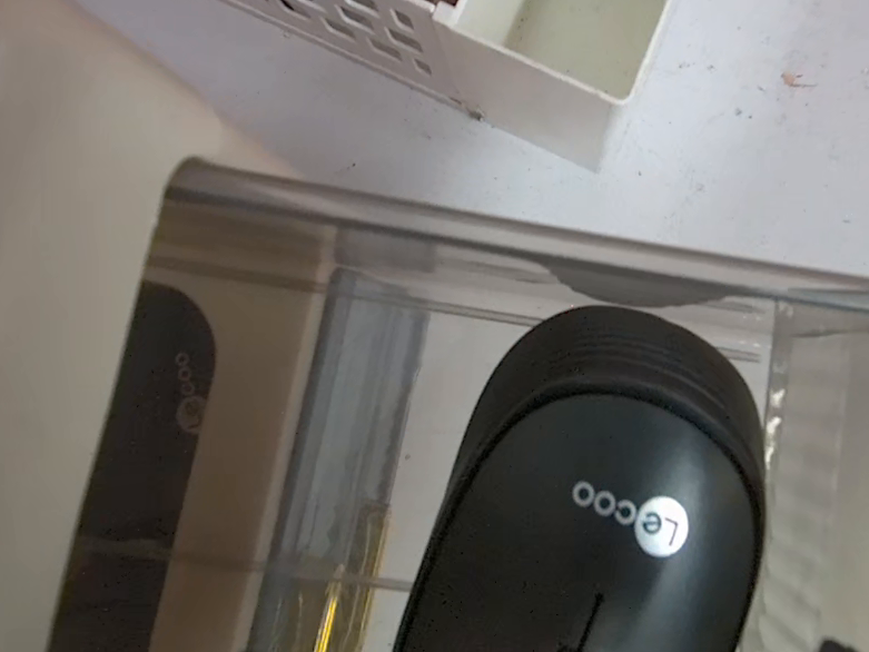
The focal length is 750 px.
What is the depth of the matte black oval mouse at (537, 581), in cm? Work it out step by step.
Physical size ≈ 4.9 cm
Opposite edges: (429, 545), (734, 648)
Apparent size = √((734 - 429)² + (648 - 545)²) = 322 px
Distance from the camera = focal length × physical size / apparent size = 750 × 4.9 / 322 = 11.4 cm
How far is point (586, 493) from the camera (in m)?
0.112
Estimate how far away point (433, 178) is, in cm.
32.7
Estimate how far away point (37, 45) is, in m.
0.074
